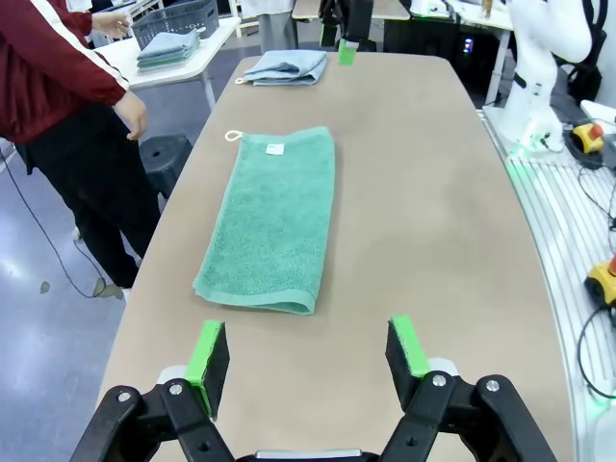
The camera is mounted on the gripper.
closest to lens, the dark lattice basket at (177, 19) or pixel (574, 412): Pixel (574, 412).
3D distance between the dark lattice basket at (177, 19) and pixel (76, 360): 1.49 metres.
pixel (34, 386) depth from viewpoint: 1.19 metres.
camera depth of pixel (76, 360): 1.29 metres.
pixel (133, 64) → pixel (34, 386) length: 1.50 metres.
